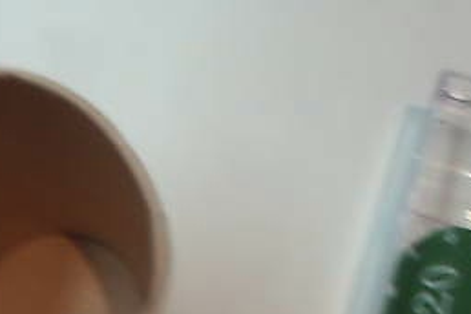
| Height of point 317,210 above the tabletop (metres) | 0.000 |
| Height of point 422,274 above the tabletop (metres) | 0.018 |
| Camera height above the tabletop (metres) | 0.248 |
